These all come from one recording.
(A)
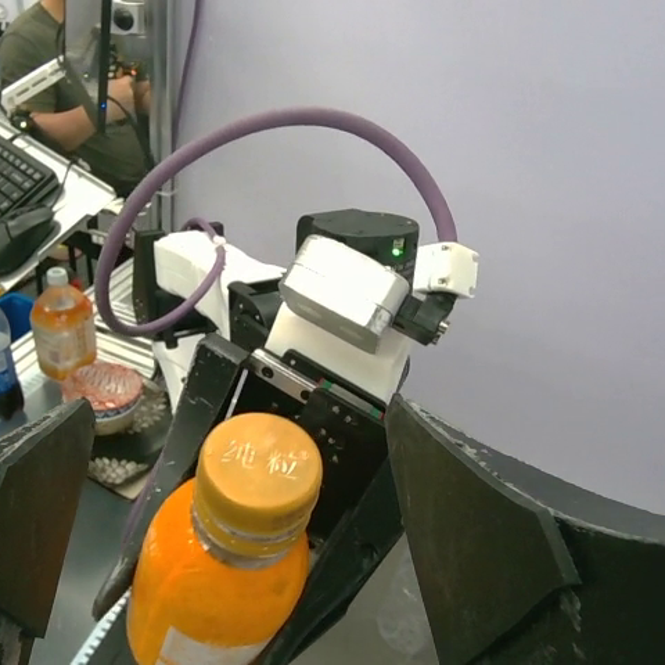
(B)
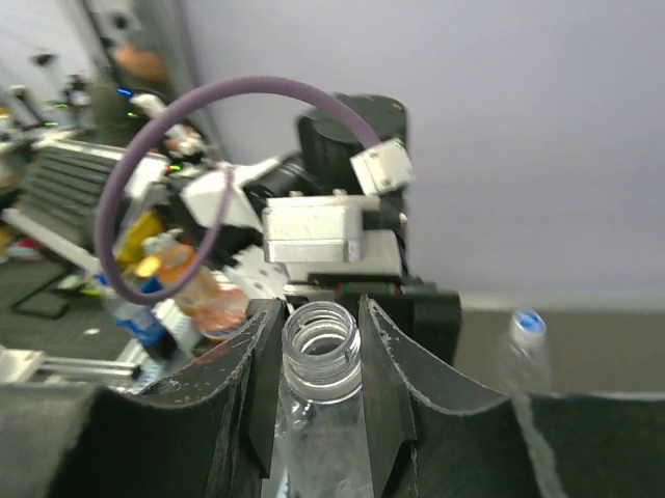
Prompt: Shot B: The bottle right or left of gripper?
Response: Right

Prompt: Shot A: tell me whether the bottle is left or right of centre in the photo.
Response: Left

